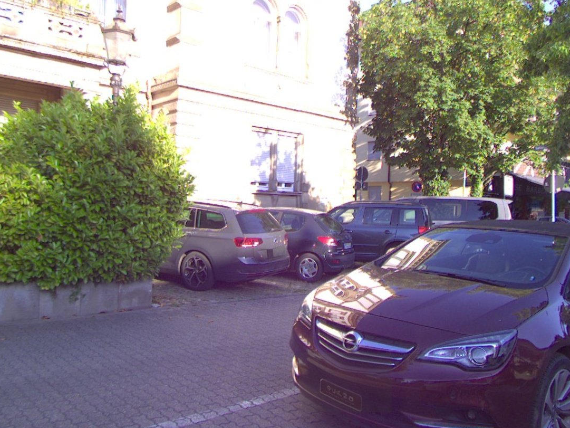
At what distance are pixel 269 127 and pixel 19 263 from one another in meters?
11.5

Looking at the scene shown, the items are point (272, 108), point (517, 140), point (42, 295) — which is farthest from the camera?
point (517, 140)

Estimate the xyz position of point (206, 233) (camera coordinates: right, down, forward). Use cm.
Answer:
(-131, 32, 869)

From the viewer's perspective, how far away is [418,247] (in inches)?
181

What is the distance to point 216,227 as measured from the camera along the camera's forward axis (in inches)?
339

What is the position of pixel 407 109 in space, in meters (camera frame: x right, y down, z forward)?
(4.22, -3.47, 18.36)

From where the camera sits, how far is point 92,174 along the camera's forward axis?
6128 millimetres

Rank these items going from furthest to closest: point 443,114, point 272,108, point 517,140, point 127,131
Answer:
point 517,140 → point 443,114 → point 272,108 → point 127,131

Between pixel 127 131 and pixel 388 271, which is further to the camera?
pixel 127 131

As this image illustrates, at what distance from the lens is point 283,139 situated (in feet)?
56.2

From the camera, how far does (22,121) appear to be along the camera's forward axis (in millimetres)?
6857

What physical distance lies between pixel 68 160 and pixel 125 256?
133 centimetres

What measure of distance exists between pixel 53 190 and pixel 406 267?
415cm

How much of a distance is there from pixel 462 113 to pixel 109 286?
1281 cm

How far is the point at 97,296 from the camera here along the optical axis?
652 cm

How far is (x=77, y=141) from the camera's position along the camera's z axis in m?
6.20

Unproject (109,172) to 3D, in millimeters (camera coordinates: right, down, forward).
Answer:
(-2315, -530, 6777)

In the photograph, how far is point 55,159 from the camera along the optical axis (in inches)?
239

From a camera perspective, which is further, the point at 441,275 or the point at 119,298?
the point at 119,298

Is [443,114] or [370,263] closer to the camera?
[370,263]

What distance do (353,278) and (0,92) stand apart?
11612mm

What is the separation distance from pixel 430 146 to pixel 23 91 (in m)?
14.0

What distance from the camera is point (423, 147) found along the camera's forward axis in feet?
61.8
